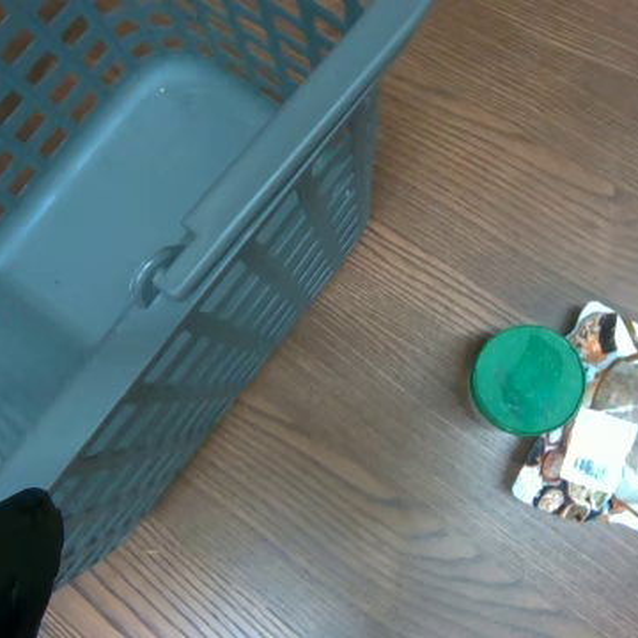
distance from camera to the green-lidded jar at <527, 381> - 34.4 centimetres
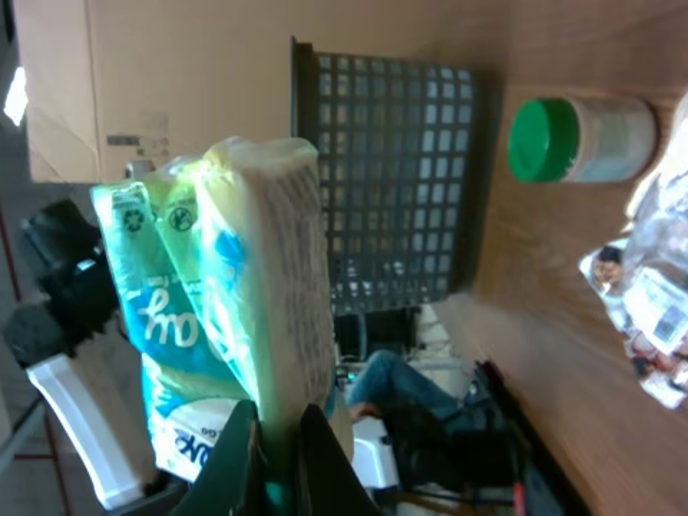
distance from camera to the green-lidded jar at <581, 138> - 34.8 centimetres
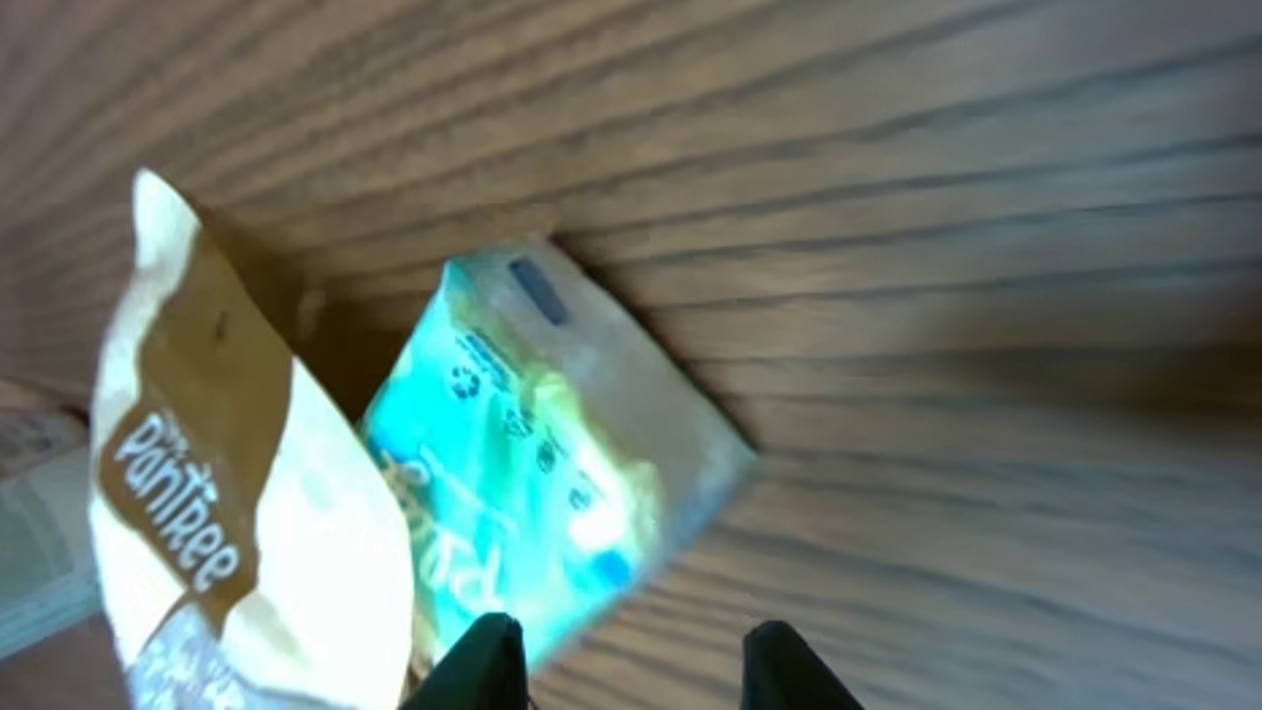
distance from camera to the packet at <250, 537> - 16.0 centimetres
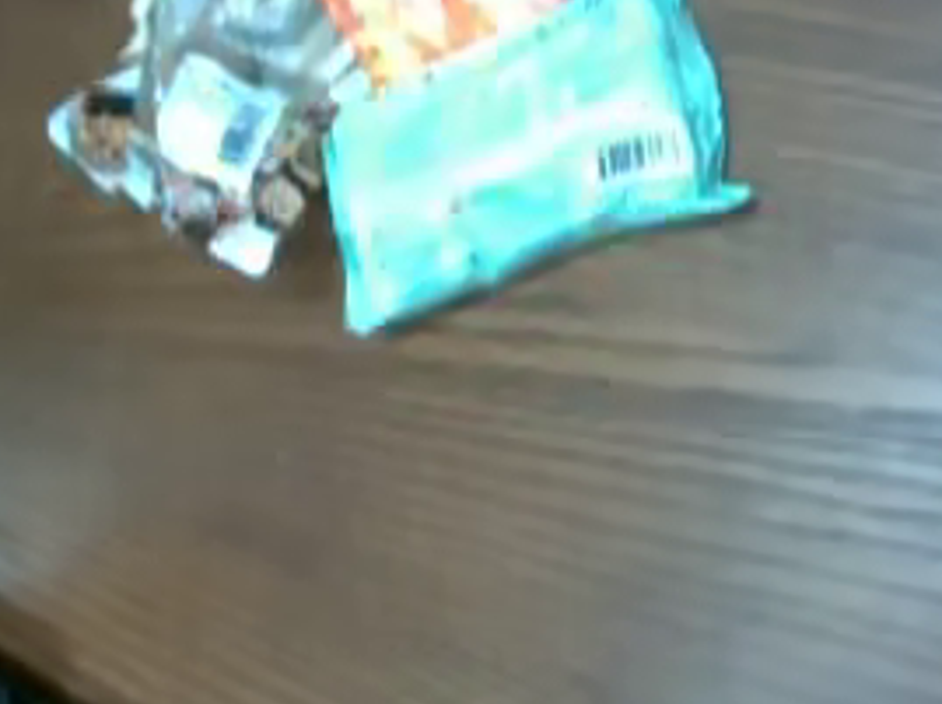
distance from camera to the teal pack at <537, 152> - 33.4 centimetres
